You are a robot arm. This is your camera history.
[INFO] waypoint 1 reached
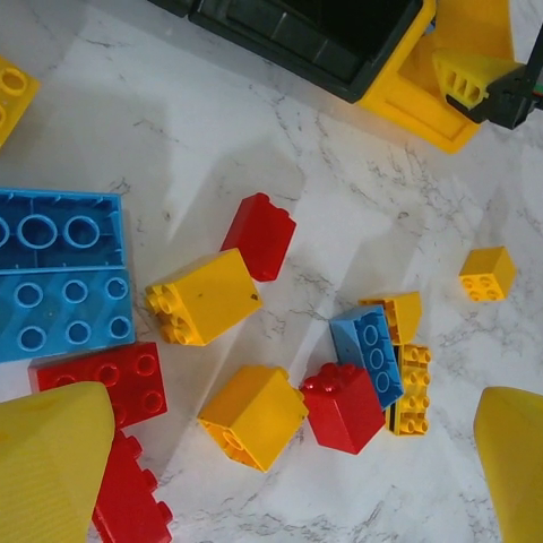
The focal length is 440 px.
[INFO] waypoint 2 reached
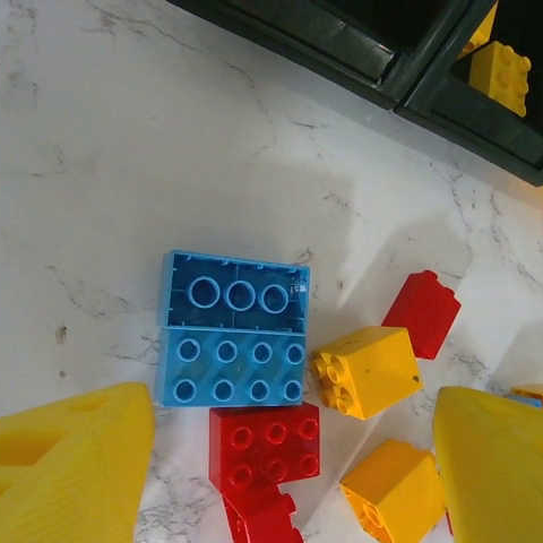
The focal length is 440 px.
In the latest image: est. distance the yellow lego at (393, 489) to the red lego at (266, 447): 7 cm
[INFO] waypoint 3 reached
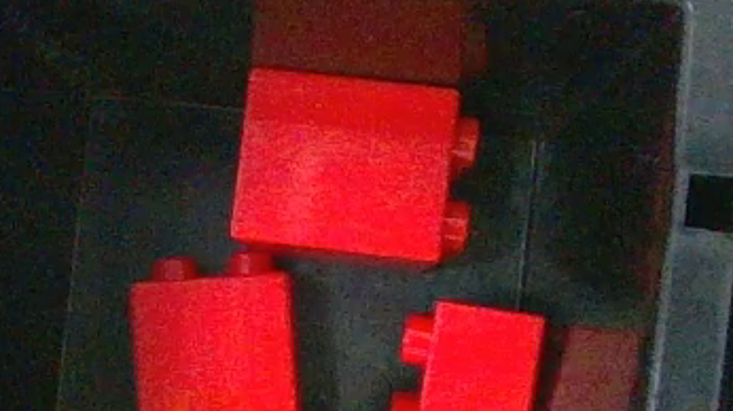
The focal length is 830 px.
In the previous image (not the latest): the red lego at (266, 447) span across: 3 cm
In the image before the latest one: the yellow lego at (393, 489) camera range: 21 cm
